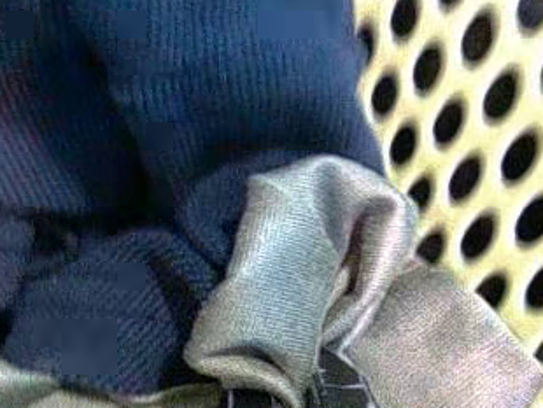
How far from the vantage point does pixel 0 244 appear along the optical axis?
10.9 cm

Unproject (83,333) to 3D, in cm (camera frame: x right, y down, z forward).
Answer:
(-2.7, 1.9, 10.0)

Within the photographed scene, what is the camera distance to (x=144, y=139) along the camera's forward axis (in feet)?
0.345

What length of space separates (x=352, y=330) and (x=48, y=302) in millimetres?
46

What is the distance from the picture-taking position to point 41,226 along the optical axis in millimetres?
114

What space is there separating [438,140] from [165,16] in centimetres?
6.6

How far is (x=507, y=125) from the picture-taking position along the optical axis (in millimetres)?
129

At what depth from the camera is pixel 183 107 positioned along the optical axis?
4.07 inches

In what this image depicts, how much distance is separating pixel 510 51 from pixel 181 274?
7.2 centimetres

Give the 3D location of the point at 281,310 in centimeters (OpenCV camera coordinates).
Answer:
(0.1, 1.3, 8.7)

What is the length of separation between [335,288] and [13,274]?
0.164 ft

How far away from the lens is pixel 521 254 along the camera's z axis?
121 millimetres

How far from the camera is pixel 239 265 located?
0.303 ft

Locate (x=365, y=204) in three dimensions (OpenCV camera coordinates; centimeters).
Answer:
(1.3, 0.0, 10.5)

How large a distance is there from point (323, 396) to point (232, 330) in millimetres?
13

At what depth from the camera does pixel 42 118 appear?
10.9cm

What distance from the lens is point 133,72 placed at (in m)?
0.102
